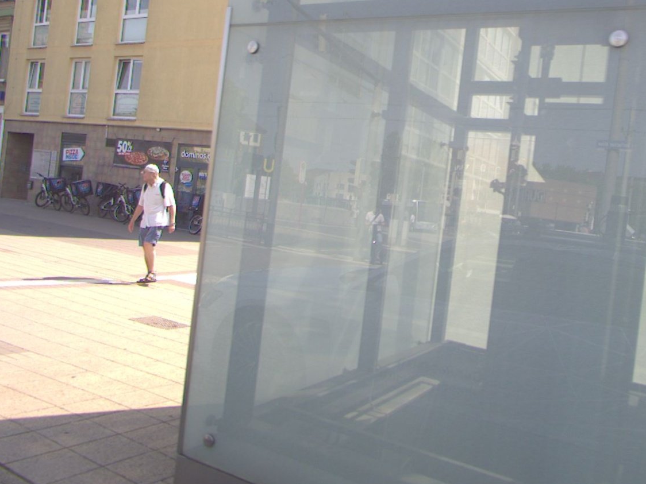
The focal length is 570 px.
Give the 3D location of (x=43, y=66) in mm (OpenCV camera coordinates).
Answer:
(-11135, -6874, 24568)

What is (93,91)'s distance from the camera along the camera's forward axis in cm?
2274

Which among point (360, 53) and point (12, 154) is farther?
point (12, 154)

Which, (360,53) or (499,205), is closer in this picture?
(499,205)

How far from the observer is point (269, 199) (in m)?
2.46

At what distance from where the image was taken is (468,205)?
2.00 metres

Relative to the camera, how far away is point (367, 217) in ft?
7.22

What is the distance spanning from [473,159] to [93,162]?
22850 mm

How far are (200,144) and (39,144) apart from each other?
9191mm

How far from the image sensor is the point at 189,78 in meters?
19.7

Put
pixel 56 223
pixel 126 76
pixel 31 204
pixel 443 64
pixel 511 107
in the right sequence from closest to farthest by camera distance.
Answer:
pixel 511 107
pixel 443 64
pixel 56 223
pixel 126 76
pixel 31 204

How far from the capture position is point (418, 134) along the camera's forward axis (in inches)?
82.0

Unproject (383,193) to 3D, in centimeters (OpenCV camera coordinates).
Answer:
(24, -18, 218)

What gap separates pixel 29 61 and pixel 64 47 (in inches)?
105

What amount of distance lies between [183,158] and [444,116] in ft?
62.1

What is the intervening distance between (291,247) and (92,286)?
22.8ft

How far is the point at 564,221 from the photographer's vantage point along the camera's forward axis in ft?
5.97

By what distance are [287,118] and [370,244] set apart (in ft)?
2.15

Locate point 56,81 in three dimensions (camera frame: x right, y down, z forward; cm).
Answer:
(-1047, -619, 2415)

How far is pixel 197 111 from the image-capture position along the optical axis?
1946 centimetres

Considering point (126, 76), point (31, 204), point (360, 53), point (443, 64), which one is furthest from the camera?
point (31, 204)

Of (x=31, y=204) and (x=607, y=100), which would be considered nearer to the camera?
(x=607, y=100)

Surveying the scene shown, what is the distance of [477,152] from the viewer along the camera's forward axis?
1965mm
